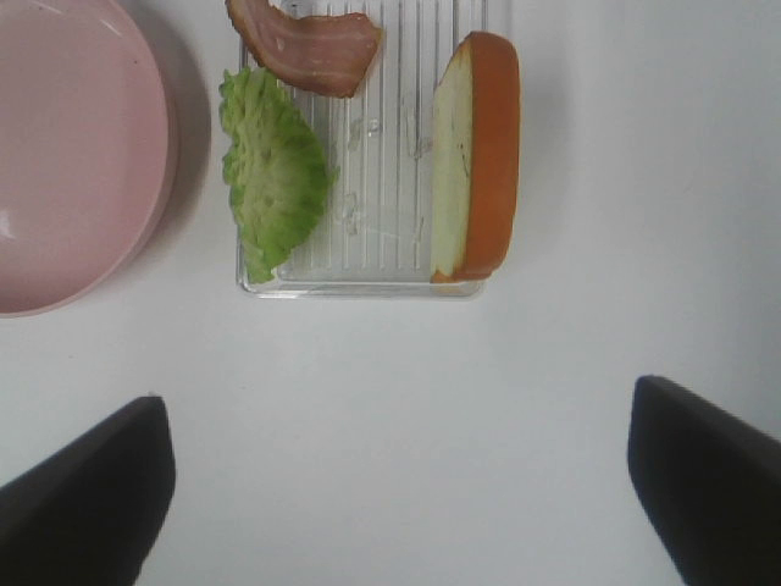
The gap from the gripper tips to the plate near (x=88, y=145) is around 13 inches.
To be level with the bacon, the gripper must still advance 11 inches.
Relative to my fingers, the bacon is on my left.
